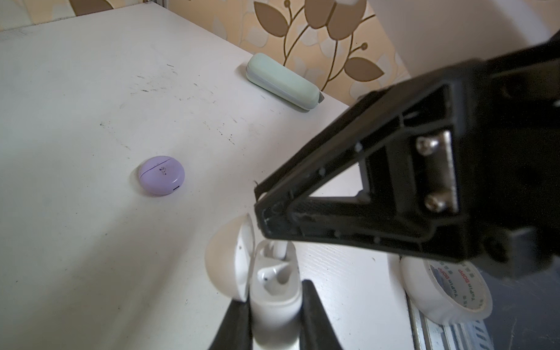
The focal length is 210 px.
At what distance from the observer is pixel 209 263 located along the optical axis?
8.3 cm

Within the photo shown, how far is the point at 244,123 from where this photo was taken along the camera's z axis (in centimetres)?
38.5

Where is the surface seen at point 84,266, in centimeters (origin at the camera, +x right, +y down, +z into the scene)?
(-18.1, 7.9, 18.6)

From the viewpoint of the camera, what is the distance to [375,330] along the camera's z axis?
0.25 m

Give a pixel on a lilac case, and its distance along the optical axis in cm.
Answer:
(161, 175), 24.2 cm

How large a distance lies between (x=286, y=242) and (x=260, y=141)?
0.952ft

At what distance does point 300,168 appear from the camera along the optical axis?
3.28 inches

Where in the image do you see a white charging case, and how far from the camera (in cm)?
(276, 309), 7.1 cm

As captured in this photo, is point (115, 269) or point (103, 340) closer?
point (103, 340)

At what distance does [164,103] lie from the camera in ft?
1.12

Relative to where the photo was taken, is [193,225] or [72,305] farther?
[193,225]

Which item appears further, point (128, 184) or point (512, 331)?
point (512, 331)

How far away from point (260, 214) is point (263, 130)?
0.32 m

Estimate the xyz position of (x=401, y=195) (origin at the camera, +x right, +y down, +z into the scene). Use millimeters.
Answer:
(49, 8, 83)

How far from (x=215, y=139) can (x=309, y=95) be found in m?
0.25

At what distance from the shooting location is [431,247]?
7.9 cm

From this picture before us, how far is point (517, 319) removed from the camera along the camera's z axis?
335 millimetres

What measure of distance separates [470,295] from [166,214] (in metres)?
0.42

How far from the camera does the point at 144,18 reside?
0.48 meters
